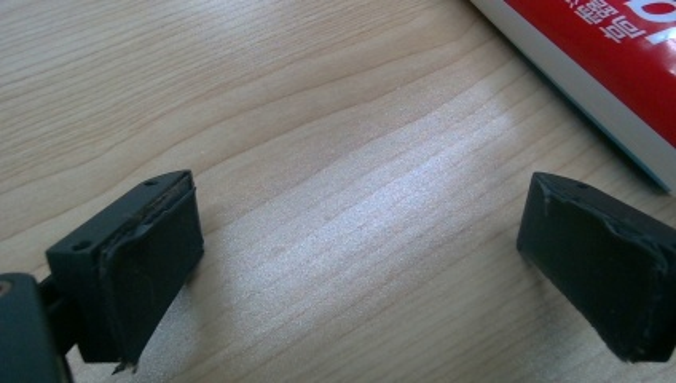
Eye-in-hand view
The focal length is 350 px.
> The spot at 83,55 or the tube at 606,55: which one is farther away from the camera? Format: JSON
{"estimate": "spot at 83,55"}
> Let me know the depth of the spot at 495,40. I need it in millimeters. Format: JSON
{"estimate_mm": 133}
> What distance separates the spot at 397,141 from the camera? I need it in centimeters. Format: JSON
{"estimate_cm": 11.5}
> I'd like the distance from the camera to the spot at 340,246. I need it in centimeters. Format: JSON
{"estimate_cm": 10.1}
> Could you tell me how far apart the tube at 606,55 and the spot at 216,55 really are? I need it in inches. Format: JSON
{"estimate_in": 5.0}
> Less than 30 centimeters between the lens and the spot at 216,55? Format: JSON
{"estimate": true}
